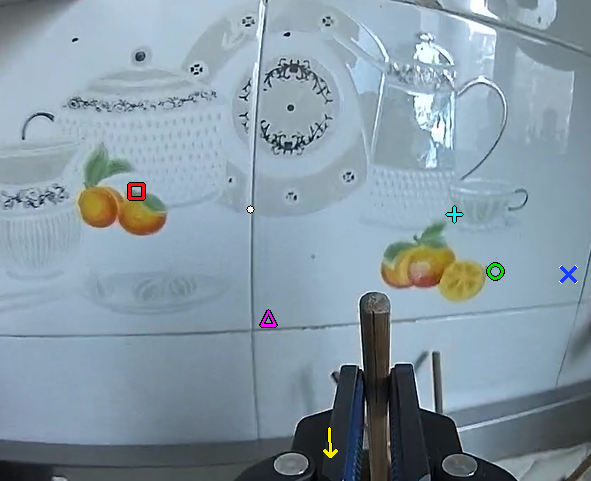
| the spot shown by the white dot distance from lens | 31.1 cm. |
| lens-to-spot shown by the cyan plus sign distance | 34.0 cm. |
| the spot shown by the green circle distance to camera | 36.4 cm. |
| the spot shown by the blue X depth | 38.1 cm. |
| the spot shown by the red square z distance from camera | 29.4 cm. |
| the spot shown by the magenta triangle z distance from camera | 33.7 cm. |
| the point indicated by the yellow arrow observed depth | 8.5 cm. |
